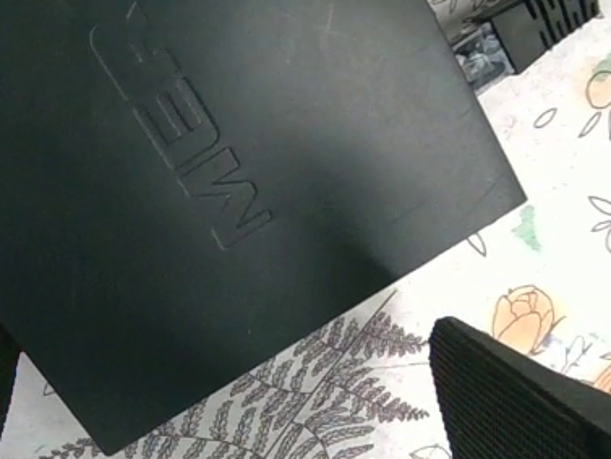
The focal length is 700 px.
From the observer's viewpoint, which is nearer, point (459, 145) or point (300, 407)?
point (459, 145)

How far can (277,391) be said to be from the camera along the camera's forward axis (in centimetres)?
16.9

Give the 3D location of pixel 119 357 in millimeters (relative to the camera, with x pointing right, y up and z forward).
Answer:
(-37, -25, 133)

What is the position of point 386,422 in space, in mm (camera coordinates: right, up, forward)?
(20, -48, 177)

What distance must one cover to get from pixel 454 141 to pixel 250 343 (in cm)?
5.5

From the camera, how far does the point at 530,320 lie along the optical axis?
17.8 centimetres

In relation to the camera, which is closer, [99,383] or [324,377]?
[99,383]

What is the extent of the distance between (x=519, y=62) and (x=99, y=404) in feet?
0.354

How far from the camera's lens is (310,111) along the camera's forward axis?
0.130m

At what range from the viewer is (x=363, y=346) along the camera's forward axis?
0.560 feet

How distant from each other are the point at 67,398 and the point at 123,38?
7.0cm

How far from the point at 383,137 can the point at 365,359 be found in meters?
0.062

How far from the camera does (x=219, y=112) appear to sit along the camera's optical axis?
0.415 ft

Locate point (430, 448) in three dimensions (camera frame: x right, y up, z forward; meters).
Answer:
(0.031, -0.056, 0.181)

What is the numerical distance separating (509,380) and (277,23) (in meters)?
0.072

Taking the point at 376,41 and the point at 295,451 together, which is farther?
the point at 295,451

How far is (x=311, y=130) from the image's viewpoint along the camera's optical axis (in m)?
0.130

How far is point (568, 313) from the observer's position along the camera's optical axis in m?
0.179

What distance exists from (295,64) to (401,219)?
3.6 centimetres

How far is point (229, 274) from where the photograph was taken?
13.4 centimetres

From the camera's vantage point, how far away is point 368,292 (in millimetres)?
140
